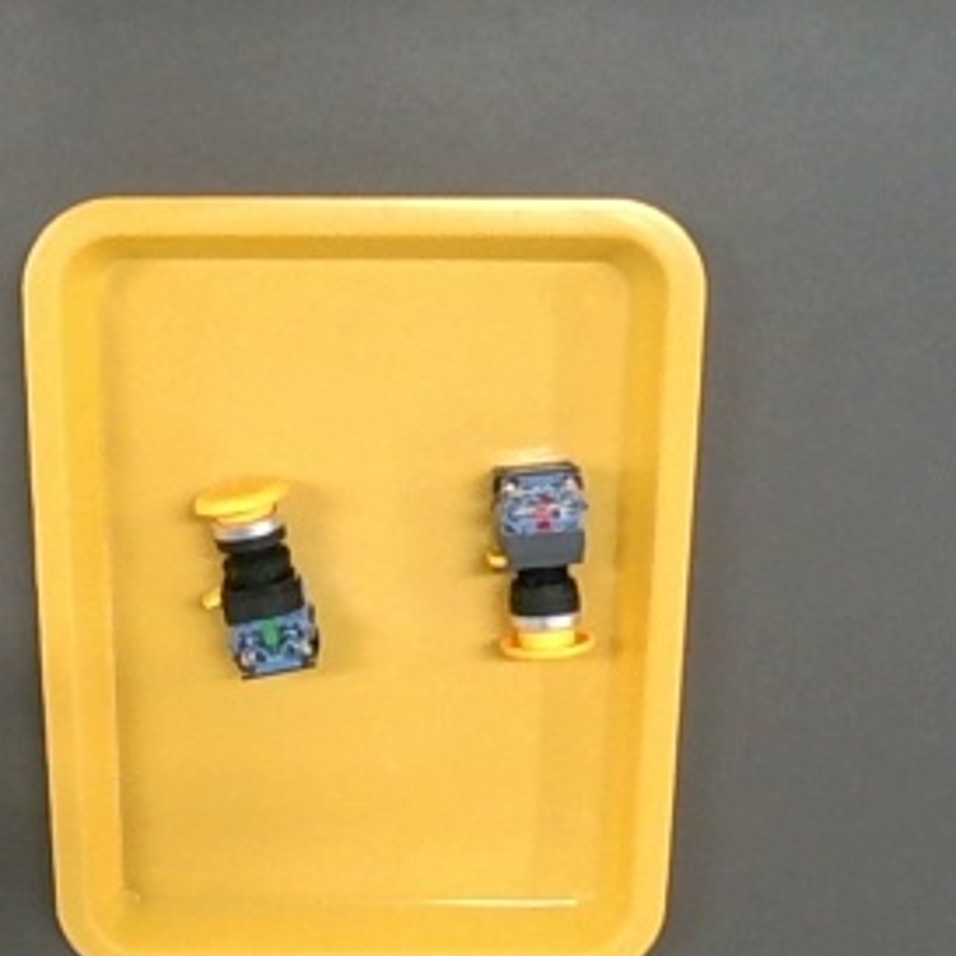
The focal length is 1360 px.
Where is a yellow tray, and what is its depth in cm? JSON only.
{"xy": [421, 810], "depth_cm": 60.5}
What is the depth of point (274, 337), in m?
0.557
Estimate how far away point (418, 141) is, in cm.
53.8
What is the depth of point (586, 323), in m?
0.552
